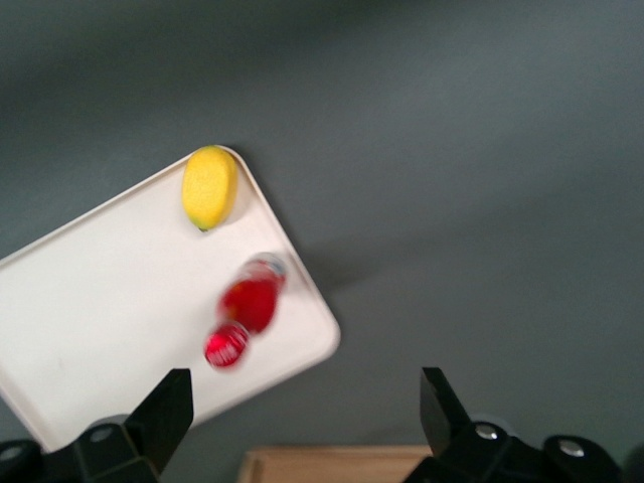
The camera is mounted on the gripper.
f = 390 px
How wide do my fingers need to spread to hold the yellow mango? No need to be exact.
49 millimetres
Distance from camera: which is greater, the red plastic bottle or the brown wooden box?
the brown wooden box
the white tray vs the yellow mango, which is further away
the white tray
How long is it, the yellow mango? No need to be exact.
79 millimetres
